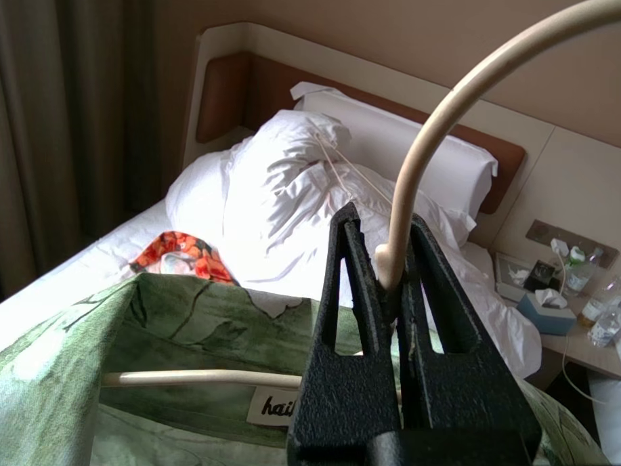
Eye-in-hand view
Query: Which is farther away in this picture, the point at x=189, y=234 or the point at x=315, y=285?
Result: the point at x=189, y=234
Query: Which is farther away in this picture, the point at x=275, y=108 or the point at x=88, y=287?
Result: the point at x=275, y=108
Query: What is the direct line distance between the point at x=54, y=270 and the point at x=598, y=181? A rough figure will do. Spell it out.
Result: one hundred eighty-two centimetres
